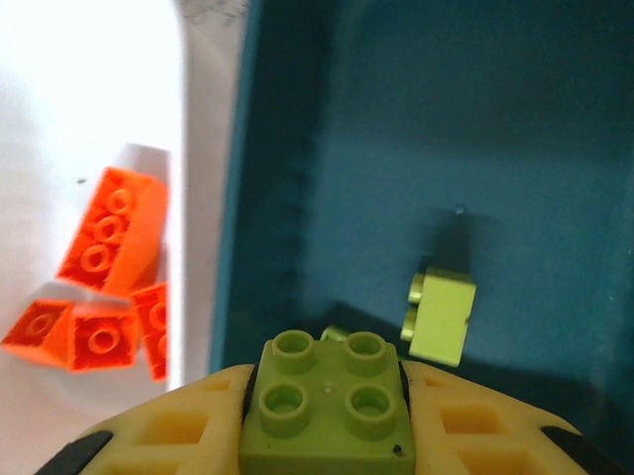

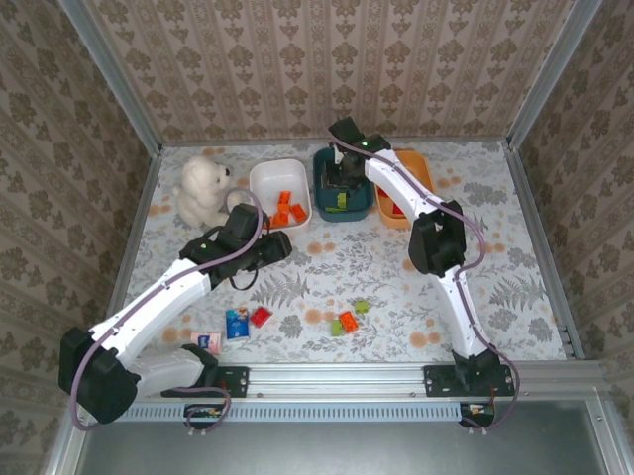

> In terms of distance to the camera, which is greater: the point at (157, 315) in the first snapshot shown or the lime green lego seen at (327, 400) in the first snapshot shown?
point at (157, 315) in the first snapshot shown
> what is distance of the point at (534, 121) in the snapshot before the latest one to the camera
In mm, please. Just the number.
162
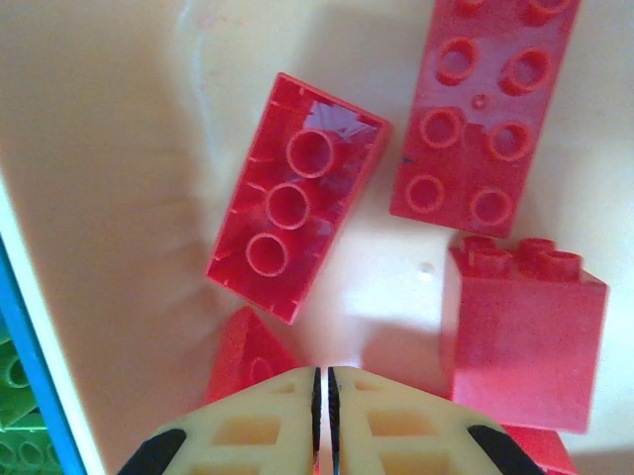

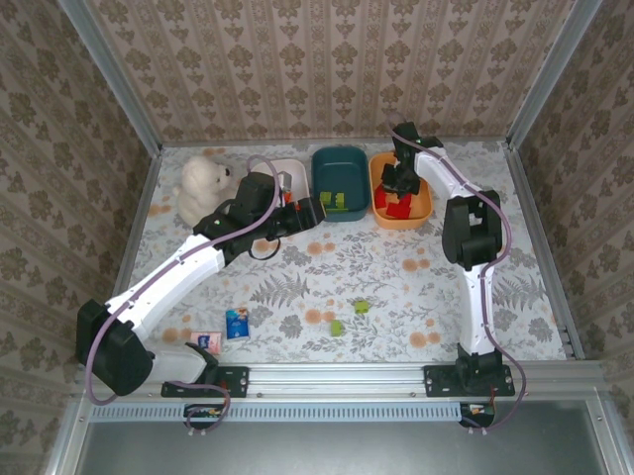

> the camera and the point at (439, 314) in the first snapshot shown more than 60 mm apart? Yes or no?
Yes.
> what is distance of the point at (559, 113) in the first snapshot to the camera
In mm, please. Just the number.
159
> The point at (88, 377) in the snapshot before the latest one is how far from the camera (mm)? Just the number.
87
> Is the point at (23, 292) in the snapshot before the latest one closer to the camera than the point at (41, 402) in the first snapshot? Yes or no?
Yes.
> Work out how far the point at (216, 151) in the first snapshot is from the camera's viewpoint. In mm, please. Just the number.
196
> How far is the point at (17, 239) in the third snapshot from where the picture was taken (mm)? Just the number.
77
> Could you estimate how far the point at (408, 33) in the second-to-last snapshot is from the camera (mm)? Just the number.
109
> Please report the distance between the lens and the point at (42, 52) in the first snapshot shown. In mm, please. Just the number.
209
